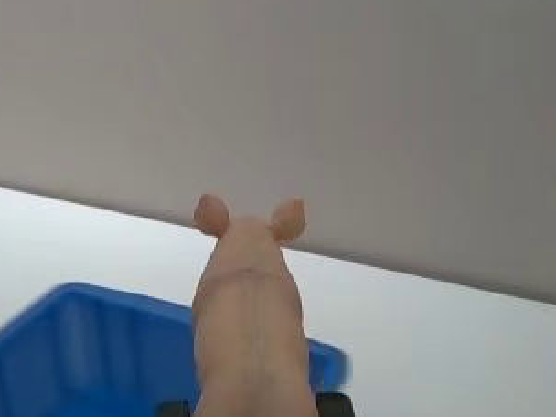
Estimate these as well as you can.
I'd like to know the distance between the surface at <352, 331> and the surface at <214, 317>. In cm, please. About 35.4 cm.
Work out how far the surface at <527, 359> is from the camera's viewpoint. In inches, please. About 18.9 in.
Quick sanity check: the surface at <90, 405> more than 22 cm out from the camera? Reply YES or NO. YES.
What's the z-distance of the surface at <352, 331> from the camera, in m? About 0.507 m.
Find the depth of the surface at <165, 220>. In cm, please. About 66.2 cm.
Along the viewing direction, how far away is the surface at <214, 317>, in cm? About 16.5 cm.
